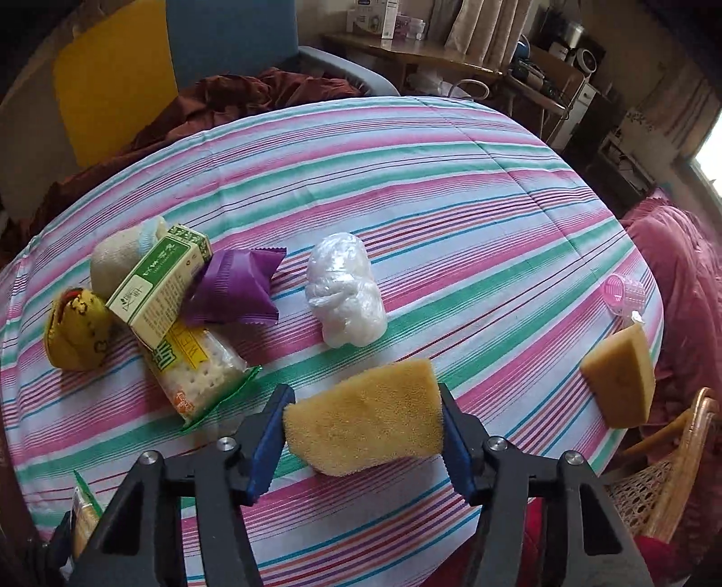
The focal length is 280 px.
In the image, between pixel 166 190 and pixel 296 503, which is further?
pixel 166 190

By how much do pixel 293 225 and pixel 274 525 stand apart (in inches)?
8.23

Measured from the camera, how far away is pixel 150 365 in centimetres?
12.8

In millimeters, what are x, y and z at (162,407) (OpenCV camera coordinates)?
(-124, 58, 136)

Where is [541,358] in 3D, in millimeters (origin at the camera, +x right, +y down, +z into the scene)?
(138, 33, 176)

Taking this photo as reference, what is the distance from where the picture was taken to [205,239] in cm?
14.5

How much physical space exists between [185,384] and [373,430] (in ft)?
0.343

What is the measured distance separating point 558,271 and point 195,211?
0.349 metres

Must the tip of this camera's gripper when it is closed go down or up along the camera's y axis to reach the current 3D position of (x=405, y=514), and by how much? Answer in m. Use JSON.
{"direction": "down", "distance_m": 0.075}

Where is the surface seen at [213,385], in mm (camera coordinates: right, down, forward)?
(-80, 38, 133)

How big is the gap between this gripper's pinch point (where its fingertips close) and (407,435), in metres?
0.037

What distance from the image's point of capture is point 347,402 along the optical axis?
0.335ft

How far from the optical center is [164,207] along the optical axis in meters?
0.206

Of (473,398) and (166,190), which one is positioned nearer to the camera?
(473,398)

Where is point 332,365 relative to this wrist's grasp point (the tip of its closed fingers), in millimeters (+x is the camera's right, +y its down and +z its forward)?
(-17, -7, 33)

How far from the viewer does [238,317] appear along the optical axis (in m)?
0.145

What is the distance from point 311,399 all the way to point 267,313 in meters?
0.064

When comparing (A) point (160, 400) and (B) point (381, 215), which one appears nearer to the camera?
(A) point (160, 400)

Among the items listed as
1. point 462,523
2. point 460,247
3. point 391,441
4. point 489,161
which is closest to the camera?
point 391,441

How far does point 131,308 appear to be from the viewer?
0.110m

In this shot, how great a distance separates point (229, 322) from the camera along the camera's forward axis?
0.478ft

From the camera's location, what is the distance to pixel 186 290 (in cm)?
14.3

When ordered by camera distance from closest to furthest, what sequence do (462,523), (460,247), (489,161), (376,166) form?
(462,523)
(460,247)
(376,166)
(489,161)

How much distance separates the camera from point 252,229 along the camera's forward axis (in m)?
0.203

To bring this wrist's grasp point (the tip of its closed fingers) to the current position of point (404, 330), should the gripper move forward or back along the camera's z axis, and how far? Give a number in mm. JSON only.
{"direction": "forward", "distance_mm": 47}

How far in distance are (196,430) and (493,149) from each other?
45.9 centimetres

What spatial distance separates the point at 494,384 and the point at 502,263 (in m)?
0.108
